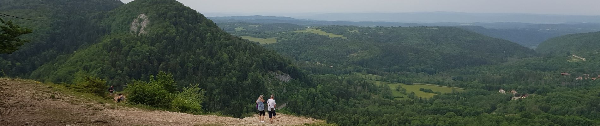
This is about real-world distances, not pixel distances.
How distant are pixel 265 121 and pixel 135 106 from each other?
39.4 ft

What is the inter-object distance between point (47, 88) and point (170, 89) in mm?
13992

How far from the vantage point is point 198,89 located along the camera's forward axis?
62.1m

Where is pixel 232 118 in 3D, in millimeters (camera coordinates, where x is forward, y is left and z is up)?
(31469, 5855, -4818)

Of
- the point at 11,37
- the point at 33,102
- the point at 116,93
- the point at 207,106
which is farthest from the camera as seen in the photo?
the point at 207,106

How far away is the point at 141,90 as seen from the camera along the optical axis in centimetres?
3416

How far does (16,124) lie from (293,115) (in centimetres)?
2981

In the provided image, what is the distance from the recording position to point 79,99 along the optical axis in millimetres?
31828

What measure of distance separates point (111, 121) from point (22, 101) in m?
8.05

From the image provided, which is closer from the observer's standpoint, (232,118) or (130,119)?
(130,119)

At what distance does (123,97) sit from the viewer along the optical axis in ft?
119

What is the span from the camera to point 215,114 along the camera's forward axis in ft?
124

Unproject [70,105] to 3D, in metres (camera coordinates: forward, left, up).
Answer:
(29.27, 18.42, -3.39)

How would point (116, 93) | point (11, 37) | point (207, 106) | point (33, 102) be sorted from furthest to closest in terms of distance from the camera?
point (207, 106) → point (116, 93) → point (33, 102) → point (11, 37)

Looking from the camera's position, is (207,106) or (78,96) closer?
(78,96)

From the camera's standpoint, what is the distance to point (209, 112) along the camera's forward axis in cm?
4153

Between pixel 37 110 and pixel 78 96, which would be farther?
pixel 78 96

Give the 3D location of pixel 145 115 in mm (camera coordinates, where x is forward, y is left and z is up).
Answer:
(28969, 12325, -4184)

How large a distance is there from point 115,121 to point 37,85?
43.6 ft

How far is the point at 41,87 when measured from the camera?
33312 millimetres

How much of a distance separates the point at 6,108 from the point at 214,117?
1451 cm

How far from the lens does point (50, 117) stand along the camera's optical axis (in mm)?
24953

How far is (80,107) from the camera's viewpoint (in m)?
29.0
